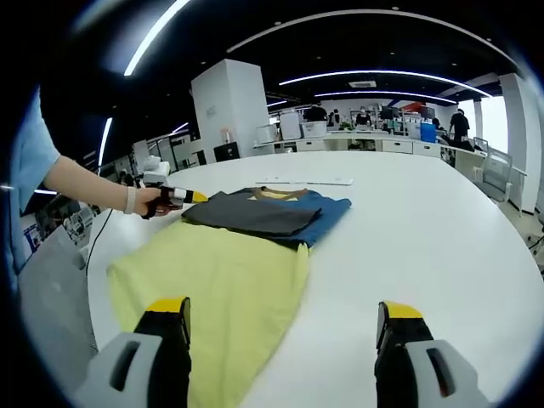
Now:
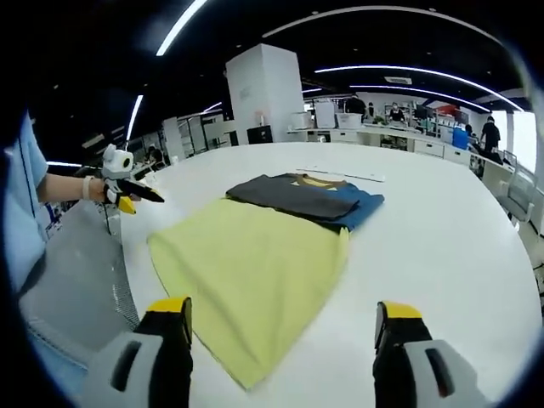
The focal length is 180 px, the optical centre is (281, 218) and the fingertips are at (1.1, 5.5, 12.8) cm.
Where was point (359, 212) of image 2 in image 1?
[321, 221]
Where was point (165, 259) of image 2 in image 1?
[121, 291]
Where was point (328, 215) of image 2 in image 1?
[285, 230]
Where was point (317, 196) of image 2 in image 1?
[274, 210]
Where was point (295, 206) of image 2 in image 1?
[249, 224]
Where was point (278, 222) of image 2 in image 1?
[231, 243]
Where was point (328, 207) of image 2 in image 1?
[285, 221]
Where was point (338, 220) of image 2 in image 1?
[296, 235]
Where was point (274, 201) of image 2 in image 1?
[228, 221]
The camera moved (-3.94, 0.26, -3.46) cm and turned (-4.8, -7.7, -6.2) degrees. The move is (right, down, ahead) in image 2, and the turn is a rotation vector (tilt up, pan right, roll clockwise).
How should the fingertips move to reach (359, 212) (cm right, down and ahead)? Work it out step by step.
Same point in image 1: (321, 221)
Lens distortion: too large to triangulate
Estimated depth: about 29.7 cm
Right of the camera: about 13.6 cm
Down from the camera: about -1.1 cm
Offset = (right, down, depth) - fingertips = (13.6, -1.1, 29.7) - (1.1, 5.5, 12.8) = (12.5, -6.6, 16.9) cm
Between the fingers? no
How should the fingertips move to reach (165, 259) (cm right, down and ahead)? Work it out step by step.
Same point in image 1: (121, 291)
Lens distortion: too large to triangulate
Estimated depth: about 25.7 cm
Right of the camera: about -20.1 cm
Down from the camera: about 7.1 cm
Offset = (right, down, depth) - fingertips = (-20.1, 7.1, 25.7) - (1.1, 5.5, 12.8) = (-21.2, 1.6, 12.9) cm
Between the fingers? no
